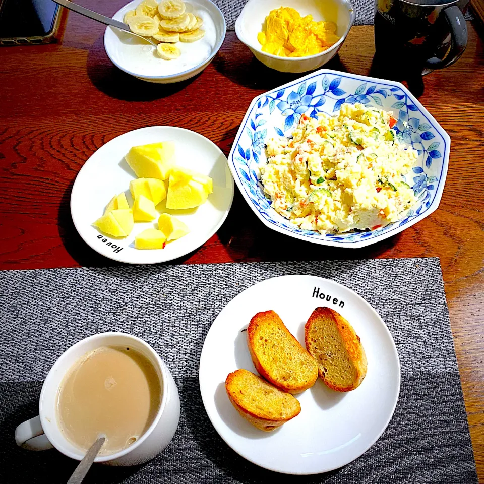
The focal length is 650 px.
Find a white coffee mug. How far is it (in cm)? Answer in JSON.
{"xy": [48, 413], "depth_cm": 47.8}
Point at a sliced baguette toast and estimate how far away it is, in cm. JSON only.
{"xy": [335, 350], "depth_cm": 54.3}
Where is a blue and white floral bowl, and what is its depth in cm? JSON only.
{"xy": [329, 101], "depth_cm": 67.0}
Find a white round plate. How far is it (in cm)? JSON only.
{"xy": [320, 405], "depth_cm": 53.6}
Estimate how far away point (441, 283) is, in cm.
60.1
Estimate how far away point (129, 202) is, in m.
0.654
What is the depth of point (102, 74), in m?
0.765
